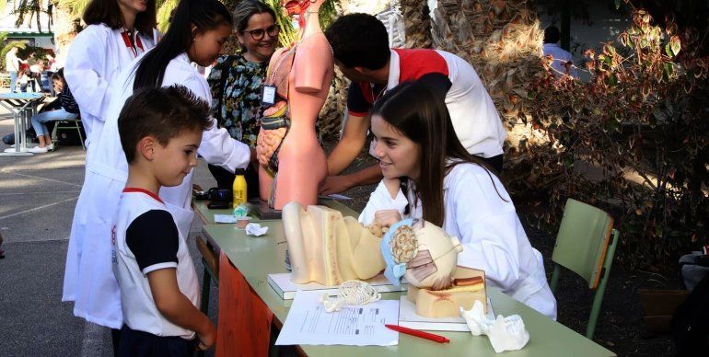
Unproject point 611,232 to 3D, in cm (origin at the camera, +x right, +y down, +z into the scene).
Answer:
(95, 20, 283)

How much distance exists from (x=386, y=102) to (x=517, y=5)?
5.16m

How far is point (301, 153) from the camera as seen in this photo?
3.42 m

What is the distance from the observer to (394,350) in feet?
6.04

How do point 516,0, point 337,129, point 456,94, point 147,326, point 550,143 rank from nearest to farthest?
point 147,326
point 456,94
point 550,143
point 516,0
point 337,129

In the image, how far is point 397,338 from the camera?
1893 mm

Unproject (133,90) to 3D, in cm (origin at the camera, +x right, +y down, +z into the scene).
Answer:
(-83, -33, 288)

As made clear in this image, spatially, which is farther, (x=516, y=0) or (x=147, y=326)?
(x=516, y=0)

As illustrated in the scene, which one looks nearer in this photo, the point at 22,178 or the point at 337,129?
the point at 22,178

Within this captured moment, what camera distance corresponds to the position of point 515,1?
283 inches

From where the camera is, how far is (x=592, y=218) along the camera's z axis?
2879 mm

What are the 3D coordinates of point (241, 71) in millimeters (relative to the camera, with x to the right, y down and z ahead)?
(-677, -644, 4605)

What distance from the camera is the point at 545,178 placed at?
6.77m

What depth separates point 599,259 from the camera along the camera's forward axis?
8.87 feet

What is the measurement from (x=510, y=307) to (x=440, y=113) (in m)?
0.65

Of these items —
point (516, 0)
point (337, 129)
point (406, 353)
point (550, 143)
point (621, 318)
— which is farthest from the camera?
point (337, 129)

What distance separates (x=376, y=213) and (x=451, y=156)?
1.09ft

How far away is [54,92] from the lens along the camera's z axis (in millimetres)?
16656

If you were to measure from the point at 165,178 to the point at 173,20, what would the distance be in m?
1.02

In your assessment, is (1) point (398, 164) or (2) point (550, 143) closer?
(1) point (398, 164)

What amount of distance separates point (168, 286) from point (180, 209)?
802mm

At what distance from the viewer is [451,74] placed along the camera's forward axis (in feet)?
11.3

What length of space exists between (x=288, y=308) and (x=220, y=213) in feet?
4.94
